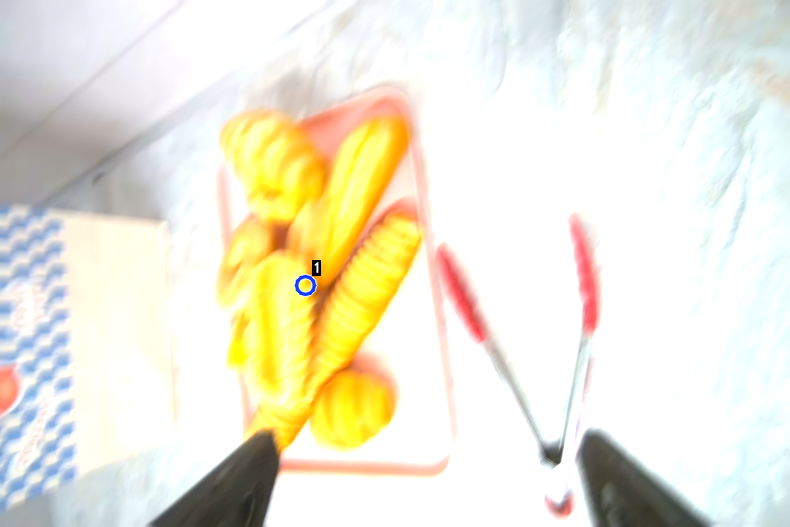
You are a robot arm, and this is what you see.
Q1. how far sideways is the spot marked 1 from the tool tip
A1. Left by 11.9 centimetres

